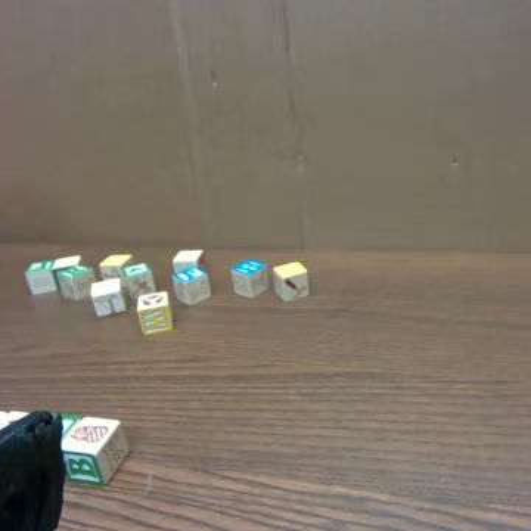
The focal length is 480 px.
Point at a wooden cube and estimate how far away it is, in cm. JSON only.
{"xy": [248, 273], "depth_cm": 53.2}
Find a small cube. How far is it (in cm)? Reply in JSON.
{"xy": [93, 443], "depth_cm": 31.4}
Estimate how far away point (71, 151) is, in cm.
69.3
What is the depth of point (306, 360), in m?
0.43
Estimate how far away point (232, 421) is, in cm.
36.5
